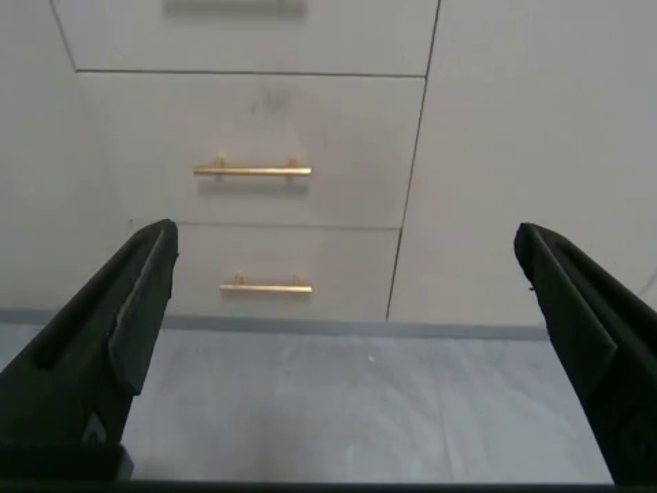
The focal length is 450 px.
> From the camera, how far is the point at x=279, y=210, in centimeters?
Somewhere near 66 cm.
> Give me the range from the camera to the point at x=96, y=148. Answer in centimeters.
Maybe 59 cm.
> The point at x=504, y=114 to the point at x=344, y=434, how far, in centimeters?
Best guess: 54 cm.
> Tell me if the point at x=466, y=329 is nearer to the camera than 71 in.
Yes.
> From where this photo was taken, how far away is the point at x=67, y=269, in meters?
Its depth is about 0.76 m.
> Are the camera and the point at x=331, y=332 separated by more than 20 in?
Yes.
